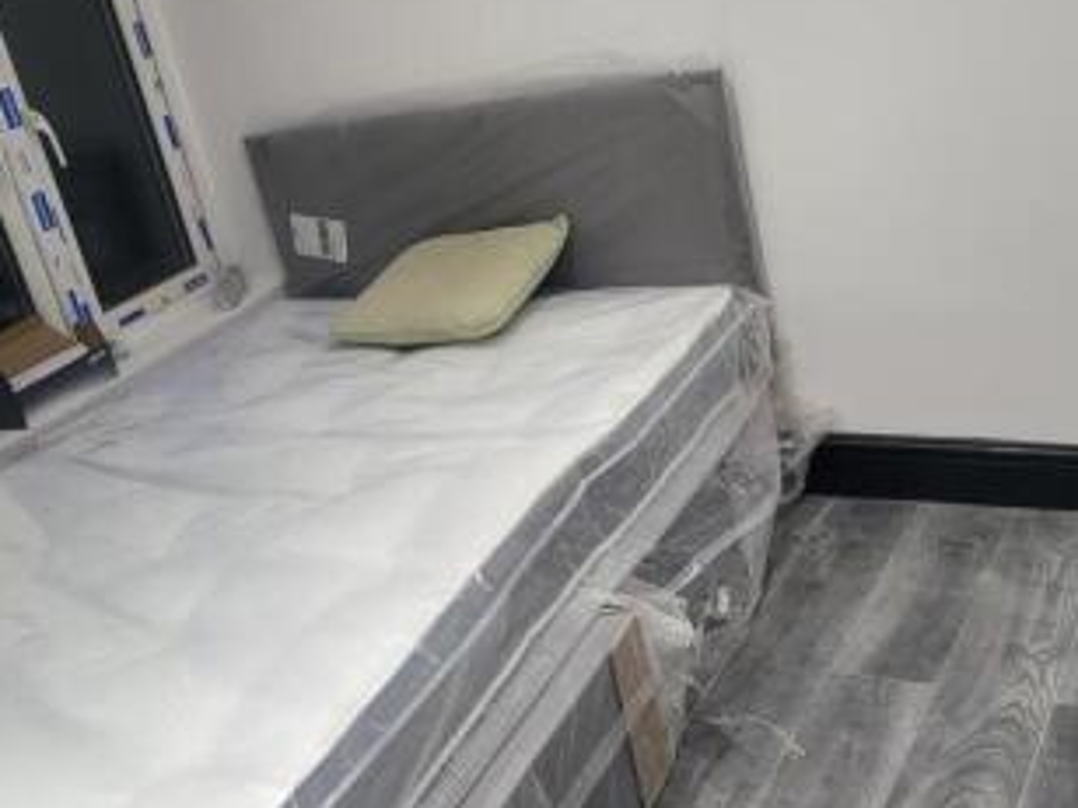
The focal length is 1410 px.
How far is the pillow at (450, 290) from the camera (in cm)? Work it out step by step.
Edge pixels: (332, 334), (569, 220)
Actual size: about 53.3 cm
Size in the image = sqrt((569 - 332)^2 + (334 - 220)^2) = 263 px
Depth = focal length * actual size / size in the image = 1410 * 53.3 / 263 = 285.8 cm
